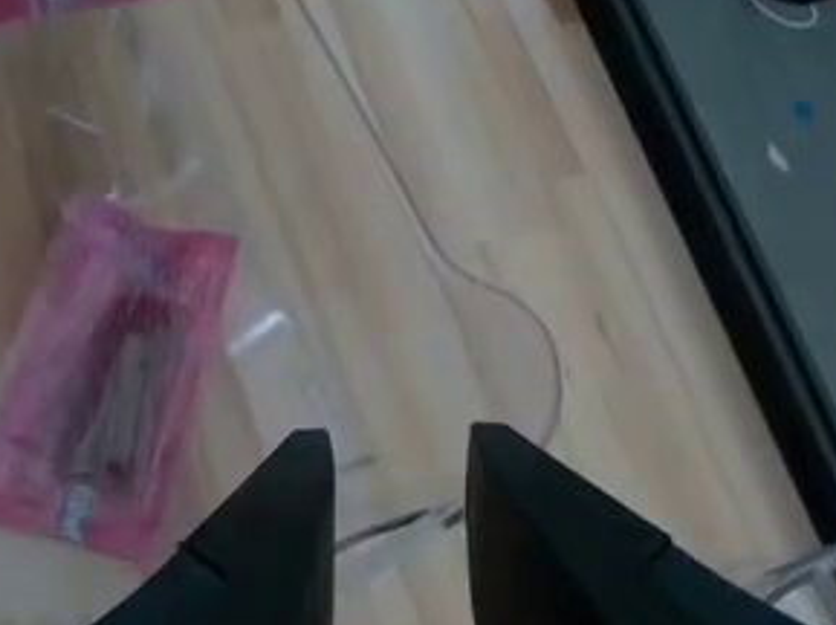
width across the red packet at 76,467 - 6.1 cm
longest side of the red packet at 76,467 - 10.9 cm
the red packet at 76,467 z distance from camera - 29.2 cm
